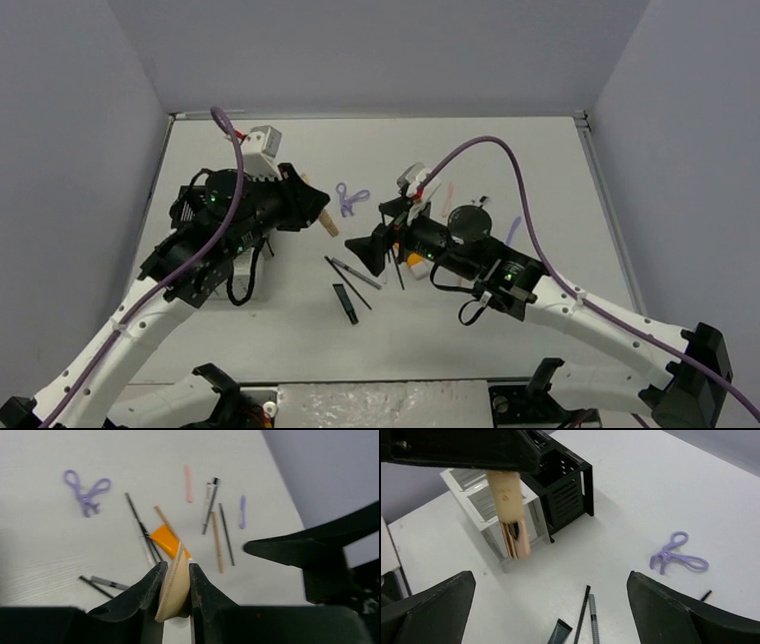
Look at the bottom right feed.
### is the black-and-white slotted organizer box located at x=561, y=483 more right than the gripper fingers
Yep

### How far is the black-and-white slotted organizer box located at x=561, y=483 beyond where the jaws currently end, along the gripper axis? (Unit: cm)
26.0 centimeters

